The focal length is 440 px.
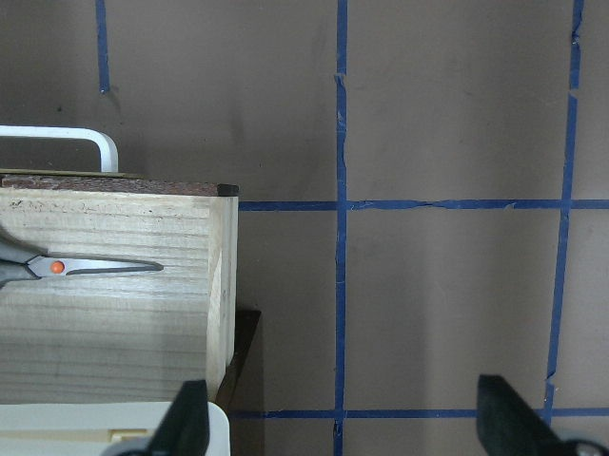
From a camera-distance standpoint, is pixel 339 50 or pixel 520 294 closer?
pixel 339 50

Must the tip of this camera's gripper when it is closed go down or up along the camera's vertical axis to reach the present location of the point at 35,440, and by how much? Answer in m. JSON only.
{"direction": "down", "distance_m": 0.063}

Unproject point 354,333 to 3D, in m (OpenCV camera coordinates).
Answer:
(0.053, 0.118, 0.493)

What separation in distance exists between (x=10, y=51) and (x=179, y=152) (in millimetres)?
199

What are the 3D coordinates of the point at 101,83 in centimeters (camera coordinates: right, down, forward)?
(-21.2, -15.0, 45.6)

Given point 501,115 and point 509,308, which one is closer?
point 501,115

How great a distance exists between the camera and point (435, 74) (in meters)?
0.453

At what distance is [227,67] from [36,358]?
320mm

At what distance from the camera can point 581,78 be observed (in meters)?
0.453

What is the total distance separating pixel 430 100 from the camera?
0.457 meters

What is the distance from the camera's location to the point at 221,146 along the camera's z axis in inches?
18.29

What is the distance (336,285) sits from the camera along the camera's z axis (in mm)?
485

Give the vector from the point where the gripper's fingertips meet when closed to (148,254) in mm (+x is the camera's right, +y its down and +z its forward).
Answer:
(-138, -37, 196)

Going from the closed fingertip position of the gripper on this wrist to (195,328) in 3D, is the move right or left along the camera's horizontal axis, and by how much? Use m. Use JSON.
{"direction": "left", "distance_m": 0.102}

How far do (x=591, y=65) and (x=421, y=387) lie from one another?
0.388 metres

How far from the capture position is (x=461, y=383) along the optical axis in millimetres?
501

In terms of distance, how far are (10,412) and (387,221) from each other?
0.359 meters

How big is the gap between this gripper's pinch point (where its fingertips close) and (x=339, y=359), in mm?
350

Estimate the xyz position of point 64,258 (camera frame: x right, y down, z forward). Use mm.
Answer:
(-194, 25, 355)

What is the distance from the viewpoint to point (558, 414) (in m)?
0.507

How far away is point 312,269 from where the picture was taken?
0.483m

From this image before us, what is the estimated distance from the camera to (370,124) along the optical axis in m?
0.460

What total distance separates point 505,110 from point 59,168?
1.549 feet

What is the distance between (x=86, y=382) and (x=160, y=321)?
3.26 inches

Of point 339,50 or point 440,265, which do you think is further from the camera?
point 440,265
